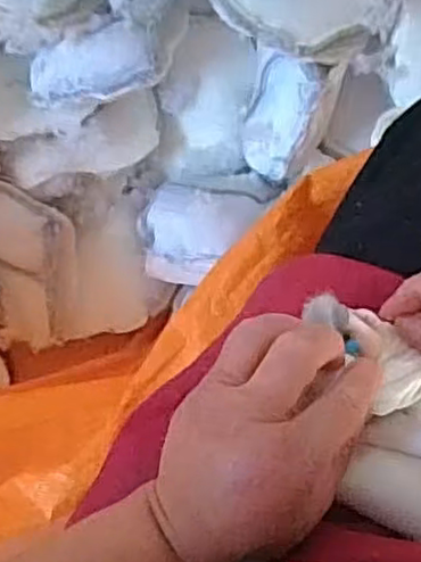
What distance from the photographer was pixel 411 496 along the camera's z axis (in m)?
0.344

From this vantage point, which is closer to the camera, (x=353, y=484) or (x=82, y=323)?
(x=353, y=484)

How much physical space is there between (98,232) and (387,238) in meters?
0.373

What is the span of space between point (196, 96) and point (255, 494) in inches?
20.99

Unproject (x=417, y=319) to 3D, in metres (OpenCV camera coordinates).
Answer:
(0.099, 0.019, 0.357)

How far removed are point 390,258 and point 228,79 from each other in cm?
34.2

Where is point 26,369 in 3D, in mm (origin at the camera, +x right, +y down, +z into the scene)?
(-198, 97, 821)

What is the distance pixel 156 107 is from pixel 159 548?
51.6 centimetres

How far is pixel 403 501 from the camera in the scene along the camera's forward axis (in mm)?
345

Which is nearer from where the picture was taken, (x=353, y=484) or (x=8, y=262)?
(x=353, y=484)

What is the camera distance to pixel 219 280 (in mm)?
596

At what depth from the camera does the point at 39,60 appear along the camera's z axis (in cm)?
70.2

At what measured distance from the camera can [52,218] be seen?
758mm

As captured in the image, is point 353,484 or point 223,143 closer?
point 353,484

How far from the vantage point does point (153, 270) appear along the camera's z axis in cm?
73.0

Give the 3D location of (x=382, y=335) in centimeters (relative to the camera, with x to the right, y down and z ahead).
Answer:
(8.6, 2.7, 36.9)

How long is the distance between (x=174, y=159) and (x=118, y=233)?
0.310ft

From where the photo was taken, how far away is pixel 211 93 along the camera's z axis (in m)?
0.771

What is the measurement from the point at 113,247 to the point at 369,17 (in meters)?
0.333

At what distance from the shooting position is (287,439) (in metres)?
0.311

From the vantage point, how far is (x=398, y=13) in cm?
65.0
